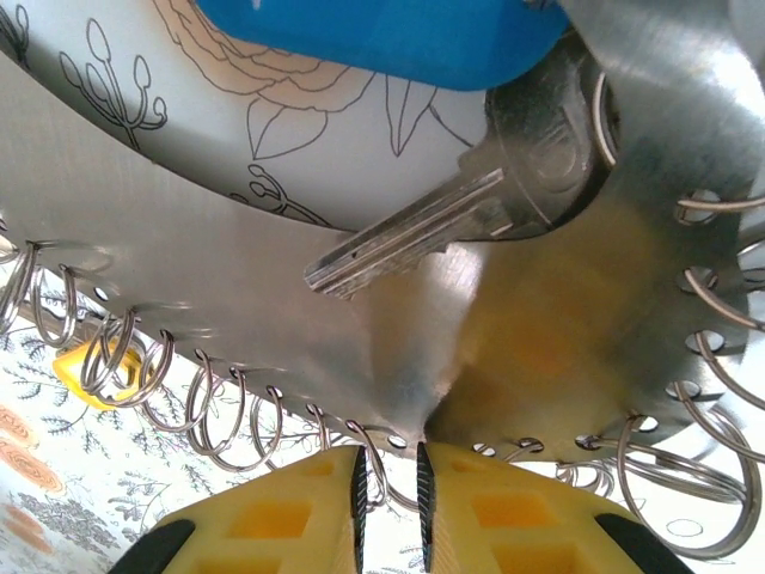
Gripper direction (vertical, image) to get closer to the blue plastic tag located at (407, 36): up.
to get centred horizontally in the frame, the small yellow tag located at (93, 365) needs to go right.
the on-screen vertical direction for getting the blue plastic tag located at (407, 36) to the small yellow tag located at (93, 365) is down
